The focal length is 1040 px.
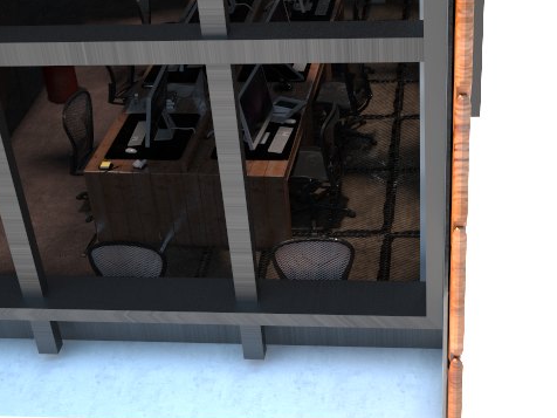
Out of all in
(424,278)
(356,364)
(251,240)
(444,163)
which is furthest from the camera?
(424,278)

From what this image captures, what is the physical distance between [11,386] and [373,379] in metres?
1.06

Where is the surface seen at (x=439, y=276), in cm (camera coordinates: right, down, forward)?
(42, 18, 269)

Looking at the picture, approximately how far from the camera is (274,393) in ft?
9.59

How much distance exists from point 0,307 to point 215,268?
5.91 meters

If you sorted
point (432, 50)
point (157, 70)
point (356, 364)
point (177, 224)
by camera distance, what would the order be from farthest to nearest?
point (157, 70)
point (177, 224)
point (356, 364)
point (432, 50)

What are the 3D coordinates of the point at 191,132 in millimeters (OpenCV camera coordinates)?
(-779, -680, 9357)

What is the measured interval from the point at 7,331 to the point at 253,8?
891 cm

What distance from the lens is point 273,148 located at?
8977 mm

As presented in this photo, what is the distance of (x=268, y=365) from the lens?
3024 mm

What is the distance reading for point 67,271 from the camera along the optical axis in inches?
354

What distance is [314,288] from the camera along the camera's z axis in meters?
2.92

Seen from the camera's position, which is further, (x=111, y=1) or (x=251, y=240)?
(x=111, y=1)

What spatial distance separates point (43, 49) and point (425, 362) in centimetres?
137

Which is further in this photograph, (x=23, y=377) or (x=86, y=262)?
(x=86, y=262)

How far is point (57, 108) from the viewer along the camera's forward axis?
11639mm

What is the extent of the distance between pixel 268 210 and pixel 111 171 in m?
1.38

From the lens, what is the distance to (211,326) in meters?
3.09

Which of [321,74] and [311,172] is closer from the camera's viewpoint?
[311,172]

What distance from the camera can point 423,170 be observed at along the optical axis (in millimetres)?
2987

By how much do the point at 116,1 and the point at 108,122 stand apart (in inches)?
139

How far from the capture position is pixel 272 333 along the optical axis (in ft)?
10.1

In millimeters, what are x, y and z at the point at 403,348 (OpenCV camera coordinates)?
(368, 411, 3040)
